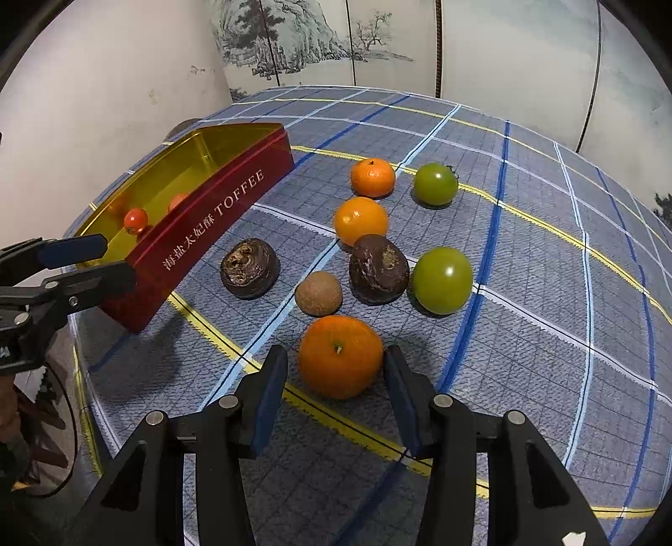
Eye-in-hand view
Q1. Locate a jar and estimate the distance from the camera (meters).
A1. There isn't a jar in this view.

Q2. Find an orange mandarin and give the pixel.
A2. <340, 357>

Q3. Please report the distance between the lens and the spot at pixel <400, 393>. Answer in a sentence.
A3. It's roughly 0.085 meters from the lens.

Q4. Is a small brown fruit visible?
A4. yes

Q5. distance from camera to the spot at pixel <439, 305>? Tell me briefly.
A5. Close to 0.127 meters.

